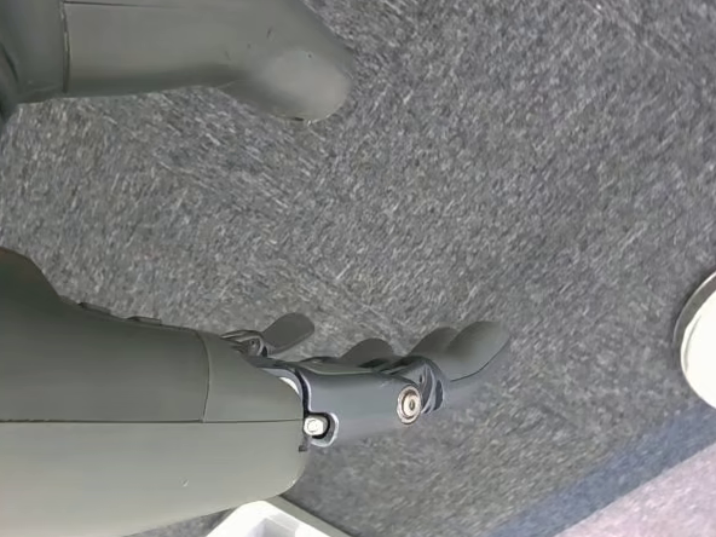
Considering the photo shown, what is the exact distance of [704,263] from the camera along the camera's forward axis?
633 millimetres

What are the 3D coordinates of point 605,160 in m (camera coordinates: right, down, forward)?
(0.284, -0.124, 0.593)

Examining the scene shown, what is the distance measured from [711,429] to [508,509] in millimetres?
346

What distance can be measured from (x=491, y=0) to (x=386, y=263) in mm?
329

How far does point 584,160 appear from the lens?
596 millimetres

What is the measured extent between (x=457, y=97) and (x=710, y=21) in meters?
0.257

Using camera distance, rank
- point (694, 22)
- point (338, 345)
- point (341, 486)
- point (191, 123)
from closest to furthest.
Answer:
point (694, 22)
point (191, 123)
point (338, 345)
point (341, 486)

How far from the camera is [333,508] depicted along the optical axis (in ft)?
3.130

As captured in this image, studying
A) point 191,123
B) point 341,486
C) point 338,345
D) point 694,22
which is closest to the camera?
point 694,22

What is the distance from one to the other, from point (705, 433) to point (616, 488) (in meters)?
0.166

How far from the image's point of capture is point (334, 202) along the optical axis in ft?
2.176

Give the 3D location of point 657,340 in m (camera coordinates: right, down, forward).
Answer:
(0.404, 0.097, 0.695)

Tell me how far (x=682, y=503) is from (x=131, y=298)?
93.3 cm

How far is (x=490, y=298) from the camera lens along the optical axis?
698 mm

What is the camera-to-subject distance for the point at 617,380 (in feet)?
2.404

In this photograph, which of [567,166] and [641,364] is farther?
[641,364]

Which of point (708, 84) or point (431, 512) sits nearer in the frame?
point (708, 84)

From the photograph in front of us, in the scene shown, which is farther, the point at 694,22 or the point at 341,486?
the point at 341,486

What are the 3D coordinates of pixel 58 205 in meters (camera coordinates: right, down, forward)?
(-0.414, -0.088, 0.719)

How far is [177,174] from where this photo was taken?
674 mm

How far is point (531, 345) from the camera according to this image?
72.5 centimetres

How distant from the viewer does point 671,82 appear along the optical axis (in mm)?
546

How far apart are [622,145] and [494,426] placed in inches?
17.83
